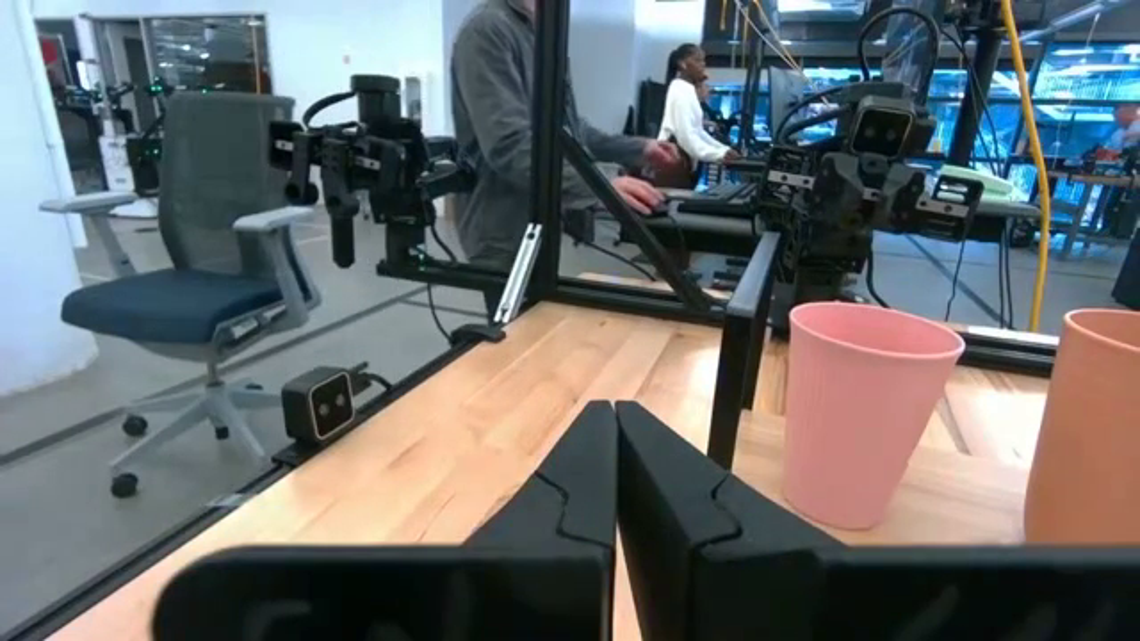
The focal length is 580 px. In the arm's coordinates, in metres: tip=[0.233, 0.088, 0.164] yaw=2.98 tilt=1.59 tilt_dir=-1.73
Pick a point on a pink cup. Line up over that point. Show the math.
Pink cup: pixel (877, 355)
Spot straight below the gripper: below the picture
Offset right in the picture ≈ 0.135 m
Offset up in the picture ≈ 0.152 m
Picture right, in the arm's axes = (cos(yaw), sin(yaw)) = (cos(2.98), sin(2.98)) = (-0.987, 0.161)
Picture up, in the arm's axes = (-sin(yaw), cos(yaw)) = (-0.161, -0.987)
Move = offset right * picture right + offset up * picture up = 0.135 * (-0.987, 0.161) + 0.152 * (-0.161, -0.987) = (-0.158, -0.128) m
New position = tip + move = (0.233, 0.088) + (-0.158, -0.128) = (0.075, -0.040) m
Length of the move = sqrt((-0.158)^2 + (-0.128)^2) = 0.203 m
Already lined up (within 0.02 m)? 0.203 >= 0.02, so no
